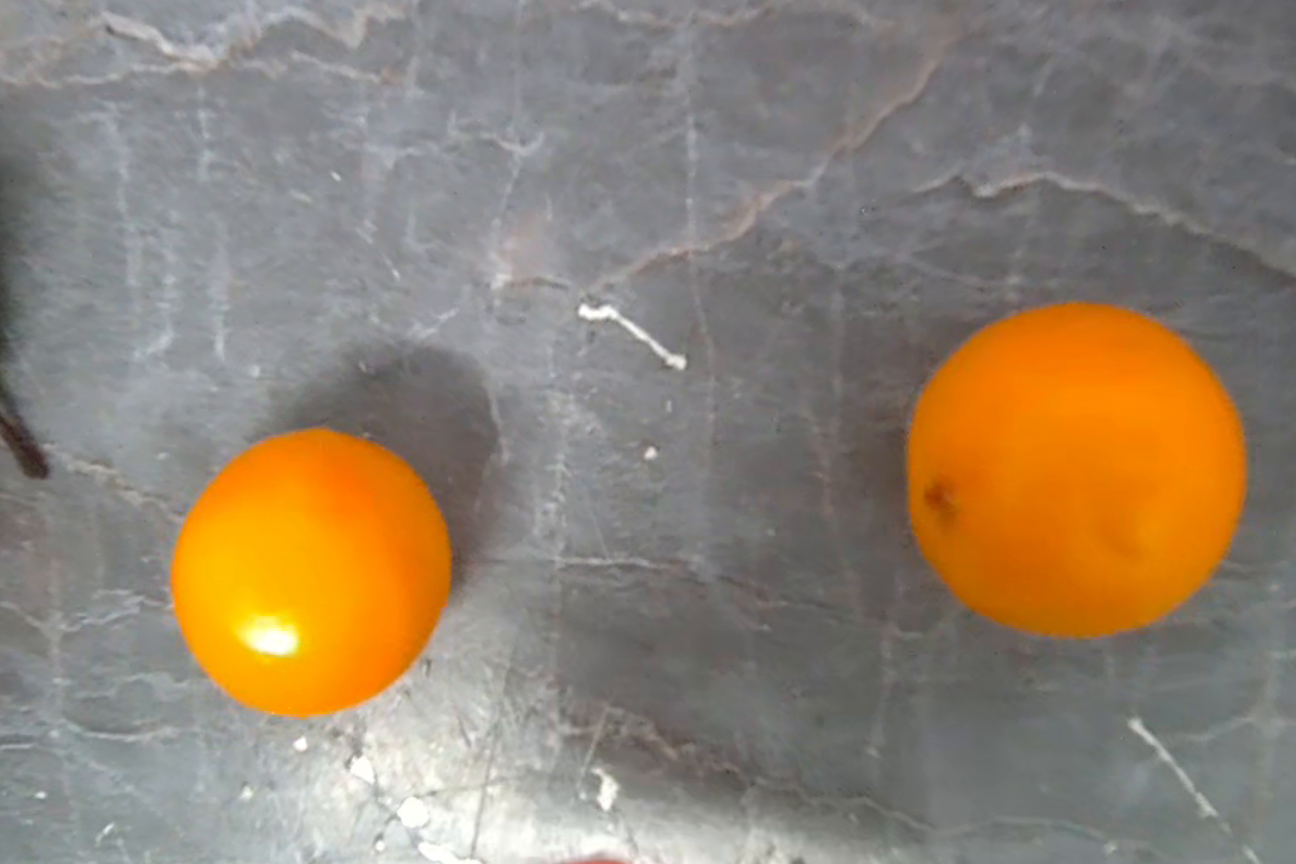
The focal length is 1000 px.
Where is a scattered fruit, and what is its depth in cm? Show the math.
Position in the image: (309, 548)
Edge pixels: (212, 481), (410, 665)
Size in pixels = √((410 - 212)² + (665 - 481)²) = 270 px
Actual size ≈ 3.0 cm
Distance from the camera = focal length × actual size / size in pixels = 1000 × 3.0 / 270 = 11.1 cm
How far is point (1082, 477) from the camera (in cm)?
9.7
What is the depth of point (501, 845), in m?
0.14
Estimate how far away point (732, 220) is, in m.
0.13
